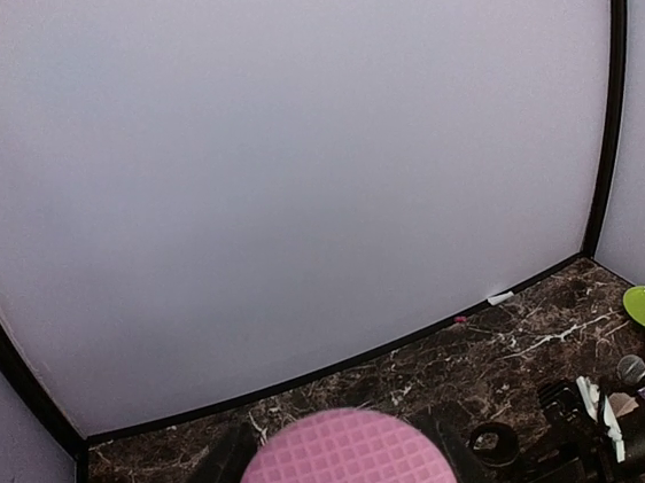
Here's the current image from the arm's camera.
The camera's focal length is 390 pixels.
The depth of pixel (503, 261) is 73.7 cm.
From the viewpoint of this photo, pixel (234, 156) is 45.3 cm away.
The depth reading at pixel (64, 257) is 41.6 cm.
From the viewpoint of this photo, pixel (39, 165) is 36.2 cm away.
